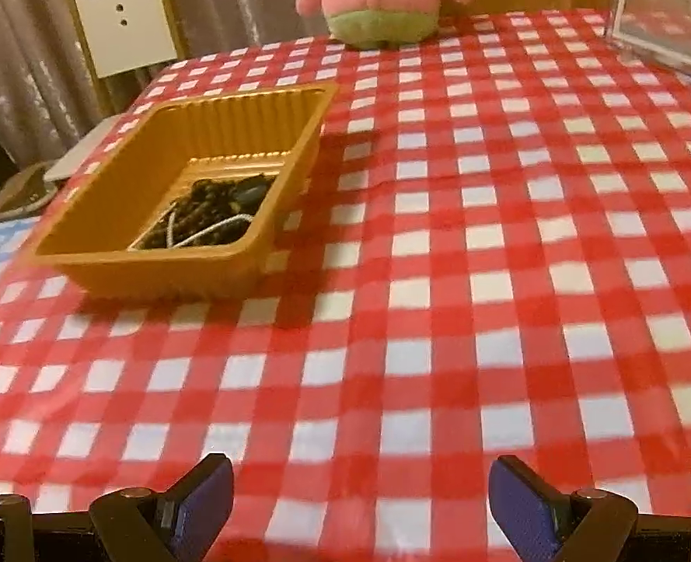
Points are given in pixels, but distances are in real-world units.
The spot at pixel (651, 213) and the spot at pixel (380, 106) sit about 32.4 cm from each other.
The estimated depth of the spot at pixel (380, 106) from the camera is 61.7 cm.
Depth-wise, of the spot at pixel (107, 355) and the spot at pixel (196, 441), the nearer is the spot at pixel (196, 441).
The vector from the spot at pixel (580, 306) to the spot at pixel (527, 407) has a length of 8.4 cm.
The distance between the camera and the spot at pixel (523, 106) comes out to 55.6 cm.
